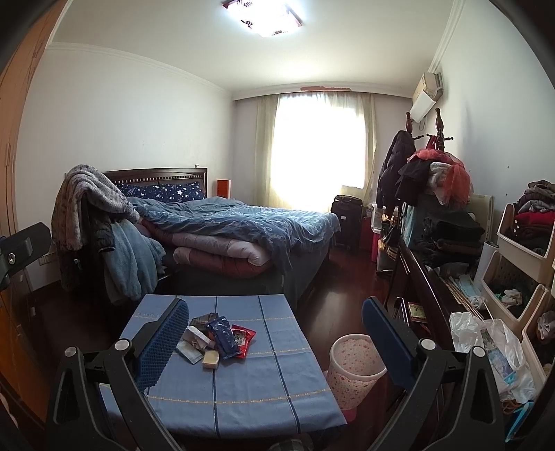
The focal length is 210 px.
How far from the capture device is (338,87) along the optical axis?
2.634m

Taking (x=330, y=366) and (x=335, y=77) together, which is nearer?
(x=330, y=366)

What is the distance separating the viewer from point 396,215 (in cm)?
185.5

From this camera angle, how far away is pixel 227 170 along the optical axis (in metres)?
3.681

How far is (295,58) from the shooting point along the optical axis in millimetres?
2006

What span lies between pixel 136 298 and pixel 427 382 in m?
0.994

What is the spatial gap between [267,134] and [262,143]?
0.200 metres

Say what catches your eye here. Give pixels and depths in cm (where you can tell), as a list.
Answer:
- plastic bag (493, 343)
- pink-dotted waste bin (354, 369)
- dark wooden cabinet (427, 288): 66.0 cm

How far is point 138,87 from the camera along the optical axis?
5.621 ft

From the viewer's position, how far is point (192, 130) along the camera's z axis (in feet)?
9.088

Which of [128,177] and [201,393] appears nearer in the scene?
[201,393]

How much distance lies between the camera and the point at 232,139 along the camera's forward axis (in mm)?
3656

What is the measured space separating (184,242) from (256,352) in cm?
74.4

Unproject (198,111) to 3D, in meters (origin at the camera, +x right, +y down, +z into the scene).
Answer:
(-1.197, -1.992, 2.749)

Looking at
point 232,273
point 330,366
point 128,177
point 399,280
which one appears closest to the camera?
point 330,366

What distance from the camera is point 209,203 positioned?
2503 millimetres

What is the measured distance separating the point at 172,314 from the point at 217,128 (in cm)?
381.5

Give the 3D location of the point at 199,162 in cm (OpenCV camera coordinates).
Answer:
(-117.6, -119.3, 306.2)
